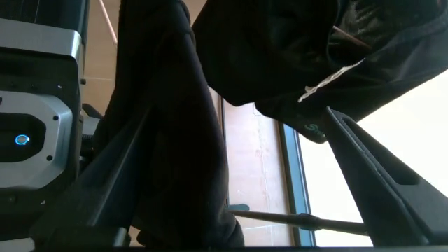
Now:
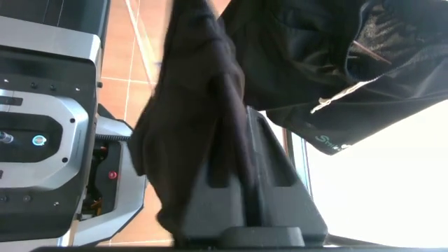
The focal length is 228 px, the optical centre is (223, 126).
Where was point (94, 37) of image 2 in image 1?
[74, 33]
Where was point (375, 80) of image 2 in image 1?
[357, 65]
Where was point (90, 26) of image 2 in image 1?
[70, 22]
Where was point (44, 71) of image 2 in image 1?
[24, 69]
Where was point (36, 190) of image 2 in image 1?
[20, 189]
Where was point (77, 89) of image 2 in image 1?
[59, 86]
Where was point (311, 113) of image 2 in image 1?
[298, 102]
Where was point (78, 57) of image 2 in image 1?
[58, 53]
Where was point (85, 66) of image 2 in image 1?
[67, 62]
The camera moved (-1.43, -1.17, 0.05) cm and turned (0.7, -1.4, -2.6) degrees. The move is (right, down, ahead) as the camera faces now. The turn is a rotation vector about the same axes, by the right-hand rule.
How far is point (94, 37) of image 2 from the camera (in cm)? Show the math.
Same point in image 1: (74, 33)
Lens distortion: small
Corrected for the turn = (74, 33) rotated by (-0.7, 1.4, 2.6) degrees = (87, 31)
Disparity in x = 87 − 94 = -7 px, too small to triangulate
Depth by eye ≈ 41.7 cm
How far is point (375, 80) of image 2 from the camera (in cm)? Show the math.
Same point in image 1: (357, 65)
Lens distortion: small
Corrected for the turn = (357, 65) rotated by (-0.7, 1.4, 2.6) degrees = (367, 73)
Disparity in x = 367 − 375 = -8 px, too small to triangulate
Depth by eye ≈ 41.7 cm
